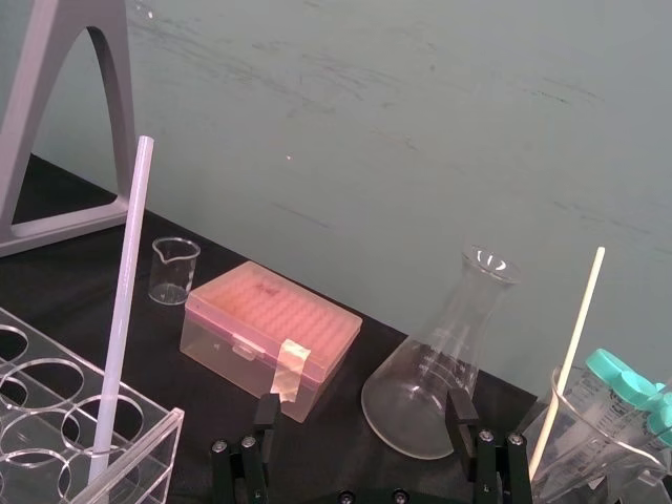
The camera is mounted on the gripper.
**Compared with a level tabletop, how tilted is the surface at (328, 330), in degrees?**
roughly 2°

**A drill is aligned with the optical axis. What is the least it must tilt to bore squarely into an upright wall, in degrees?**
roughly 24°

